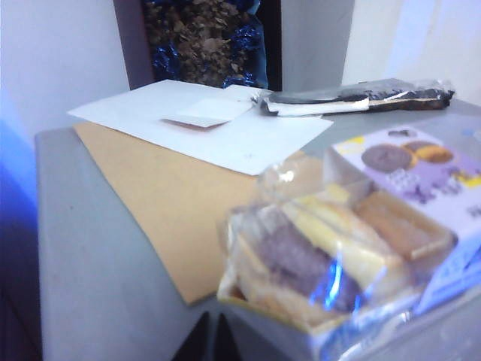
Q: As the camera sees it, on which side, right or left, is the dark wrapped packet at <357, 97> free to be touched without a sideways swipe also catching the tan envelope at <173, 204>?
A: right
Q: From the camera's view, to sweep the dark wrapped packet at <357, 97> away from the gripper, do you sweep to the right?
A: yes
